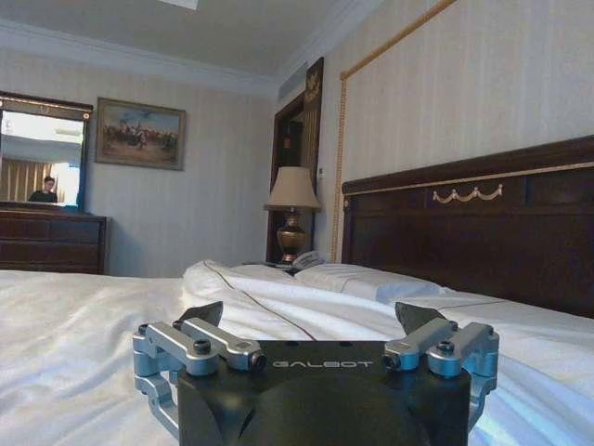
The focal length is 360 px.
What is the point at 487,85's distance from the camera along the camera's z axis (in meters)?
1.424

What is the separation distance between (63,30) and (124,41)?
1.596 ft

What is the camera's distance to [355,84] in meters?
2.397

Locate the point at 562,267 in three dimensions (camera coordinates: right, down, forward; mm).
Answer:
(822, 122, 1094)

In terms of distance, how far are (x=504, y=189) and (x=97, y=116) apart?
3.358 meters

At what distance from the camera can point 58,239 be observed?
9.229 ft

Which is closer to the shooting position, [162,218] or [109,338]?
[109,338]

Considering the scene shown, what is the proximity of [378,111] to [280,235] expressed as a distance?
109.5 centimetres

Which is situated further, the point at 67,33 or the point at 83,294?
the point at 67,33

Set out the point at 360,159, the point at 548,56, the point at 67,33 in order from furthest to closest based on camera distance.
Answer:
the point at 67,33 > the point at 360,159 > the point at 548,56

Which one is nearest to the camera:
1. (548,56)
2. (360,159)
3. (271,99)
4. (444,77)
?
(548,56)

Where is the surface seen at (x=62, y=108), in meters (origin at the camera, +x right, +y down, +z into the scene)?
(-2.014, -1.042, 3.165)

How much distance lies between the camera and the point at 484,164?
4.439 feet

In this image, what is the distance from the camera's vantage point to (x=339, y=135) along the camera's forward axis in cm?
253.1

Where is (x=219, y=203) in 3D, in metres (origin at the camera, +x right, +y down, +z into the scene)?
(-0.746, -0.244, 3.742)

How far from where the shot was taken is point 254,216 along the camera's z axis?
387.8 centimetres

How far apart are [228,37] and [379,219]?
7.182ft

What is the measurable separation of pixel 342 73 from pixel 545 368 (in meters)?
2.249

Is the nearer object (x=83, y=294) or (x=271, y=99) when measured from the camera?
(x=83, y=294)

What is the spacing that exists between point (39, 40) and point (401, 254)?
138.34 inches

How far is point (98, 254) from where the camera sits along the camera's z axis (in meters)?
2.916

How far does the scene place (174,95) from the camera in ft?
11.659

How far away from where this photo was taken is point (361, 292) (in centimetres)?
142.5
